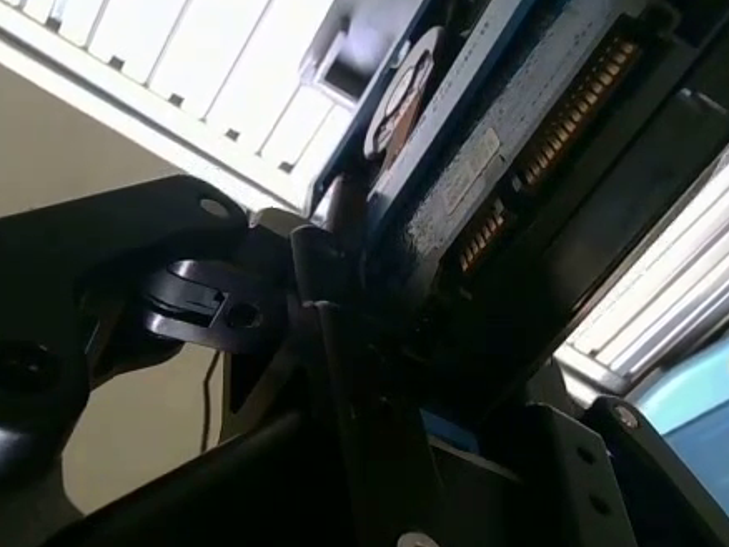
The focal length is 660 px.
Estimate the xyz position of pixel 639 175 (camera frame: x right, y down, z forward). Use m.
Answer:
(0.038, -0.013, 0.089)

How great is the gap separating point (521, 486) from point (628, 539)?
1.6cm

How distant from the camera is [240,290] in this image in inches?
4.07

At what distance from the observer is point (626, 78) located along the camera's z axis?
8.7 cm

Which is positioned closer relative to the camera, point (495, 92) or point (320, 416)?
point (320, 416)

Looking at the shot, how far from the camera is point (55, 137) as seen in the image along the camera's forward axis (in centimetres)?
128.0

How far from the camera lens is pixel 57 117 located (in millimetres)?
1260

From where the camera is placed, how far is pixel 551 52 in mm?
99

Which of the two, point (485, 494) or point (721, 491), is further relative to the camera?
point (721, 491)

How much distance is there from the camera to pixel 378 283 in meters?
0.12

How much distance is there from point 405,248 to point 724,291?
1.466 feet

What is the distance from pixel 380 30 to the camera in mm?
384

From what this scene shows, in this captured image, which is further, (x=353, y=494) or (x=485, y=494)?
(x=485, y=494)

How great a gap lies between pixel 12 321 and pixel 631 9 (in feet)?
0.27

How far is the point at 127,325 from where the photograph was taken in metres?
0.10

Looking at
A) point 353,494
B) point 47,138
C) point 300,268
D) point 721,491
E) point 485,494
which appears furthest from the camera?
point 47,138

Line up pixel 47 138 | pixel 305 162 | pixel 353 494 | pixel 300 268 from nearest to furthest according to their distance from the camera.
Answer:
pixel 353 494, pixel 300 268, pixel 305 162, pixel 47 138

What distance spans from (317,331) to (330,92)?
297mm

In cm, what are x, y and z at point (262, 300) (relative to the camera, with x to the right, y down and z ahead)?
(-1.6, 0.4, 10.6)

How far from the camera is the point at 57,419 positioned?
0.06 meters

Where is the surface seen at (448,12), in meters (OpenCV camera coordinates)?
(0.021, -0.064, 0.160)

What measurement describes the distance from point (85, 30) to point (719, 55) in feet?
1.30

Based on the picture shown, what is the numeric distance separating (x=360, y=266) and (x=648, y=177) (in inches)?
2.12
